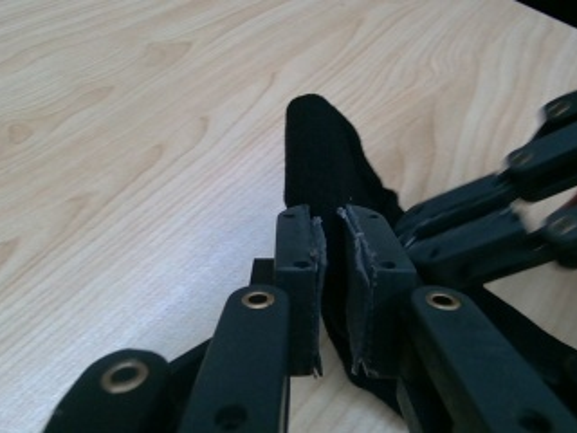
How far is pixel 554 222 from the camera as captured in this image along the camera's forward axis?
0.311ft

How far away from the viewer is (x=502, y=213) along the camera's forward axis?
0.344 feet

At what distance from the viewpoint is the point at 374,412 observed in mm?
153

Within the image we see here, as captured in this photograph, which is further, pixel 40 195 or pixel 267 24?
pixel 267 24

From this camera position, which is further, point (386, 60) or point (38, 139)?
point (386, 60)

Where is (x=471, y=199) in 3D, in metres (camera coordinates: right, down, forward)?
(0.057, -0.005, 0.121)

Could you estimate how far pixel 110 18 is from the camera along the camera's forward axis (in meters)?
0.277

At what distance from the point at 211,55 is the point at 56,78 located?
98 mm

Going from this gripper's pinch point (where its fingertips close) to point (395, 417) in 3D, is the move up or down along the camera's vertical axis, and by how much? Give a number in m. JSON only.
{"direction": "down", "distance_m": 0.071}

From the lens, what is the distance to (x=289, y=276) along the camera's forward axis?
7.8cm

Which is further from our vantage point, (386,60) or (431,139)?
(386,60)

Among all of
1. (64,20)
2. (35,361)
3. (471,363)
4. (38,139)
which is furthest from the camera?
(64,20)

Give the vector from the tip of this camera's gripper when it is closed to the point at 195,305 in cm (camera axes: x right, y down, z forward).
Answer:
(-5.0, 3.1, 5.5)

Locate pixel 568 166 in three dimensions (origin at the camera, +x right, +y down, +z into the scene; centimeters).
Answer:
(8.2, -1.4, 11.3)

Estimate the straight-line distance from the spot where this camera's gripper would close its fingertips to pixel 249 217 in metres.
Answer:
0.089

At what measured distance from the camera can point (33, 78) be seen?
0.232m

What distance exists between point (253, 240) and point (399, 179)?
0.310 feet

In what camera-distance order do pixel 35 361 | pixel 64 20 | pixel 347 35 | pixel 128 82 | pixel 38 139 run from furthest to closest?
pixel 347 35, pixel 64 20, pixel 128 82, pixel 38 139, pixel 35 361

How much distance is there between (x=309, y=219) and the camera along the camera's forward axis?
0.097 meters

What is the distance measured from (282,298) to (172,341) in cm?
10.5

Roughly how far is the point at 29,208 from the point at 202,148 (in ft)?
0.292

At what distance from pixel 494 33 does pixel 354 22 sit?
0.425 ft

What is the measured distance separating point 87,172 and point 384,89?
0.647 ft

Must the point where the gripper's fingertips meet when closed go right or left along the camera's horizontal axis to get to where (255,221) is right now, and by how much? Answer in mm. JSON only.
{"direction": "left", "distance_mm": 26}

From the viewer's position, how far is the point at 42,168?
0.647ft

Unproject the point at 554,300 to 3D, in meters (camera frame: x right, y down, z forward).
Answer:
(0.133, 0.042, 0.193)

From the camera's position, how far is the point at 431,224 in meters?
0.126
